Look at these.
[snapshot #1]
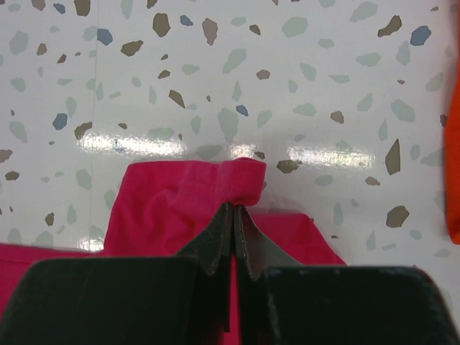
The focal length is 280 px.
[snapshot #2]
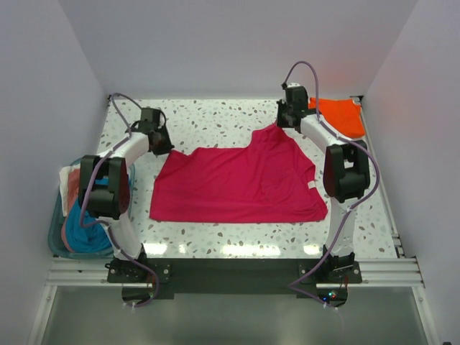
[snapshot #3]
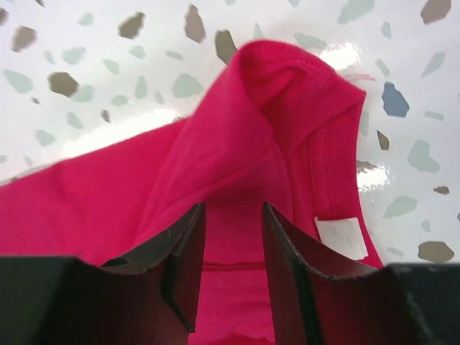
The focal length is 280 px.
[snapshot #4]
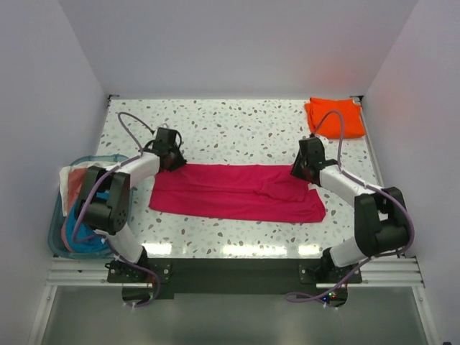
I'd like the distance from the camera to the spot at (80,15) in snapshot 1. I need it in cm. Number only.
23.4
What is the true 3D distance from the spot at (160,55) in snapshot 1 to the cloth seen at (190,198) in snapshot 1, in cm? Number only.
11.8
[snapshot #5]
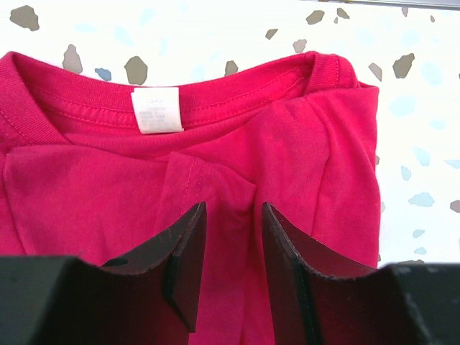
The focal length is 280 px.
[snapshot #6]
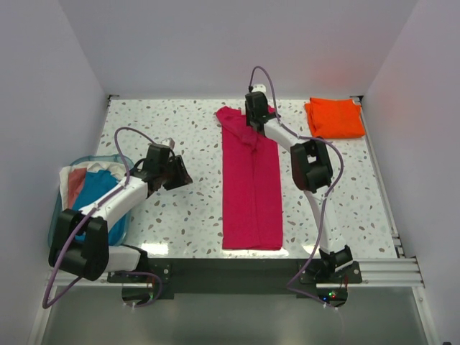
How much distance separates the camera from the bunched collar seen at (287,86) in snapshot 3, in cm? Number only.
14.7
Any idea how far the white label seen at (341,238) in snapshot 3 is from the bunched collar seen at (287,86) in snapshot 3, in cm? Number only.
9.2
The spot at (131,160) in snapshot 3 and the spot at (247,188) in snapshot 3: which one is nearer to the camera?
spot at (247,188) in snapshot 3
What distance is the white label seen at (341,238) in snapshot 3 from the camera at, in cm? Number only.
16.5
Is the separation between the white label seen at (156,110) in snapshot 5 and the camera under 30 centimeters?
Yes
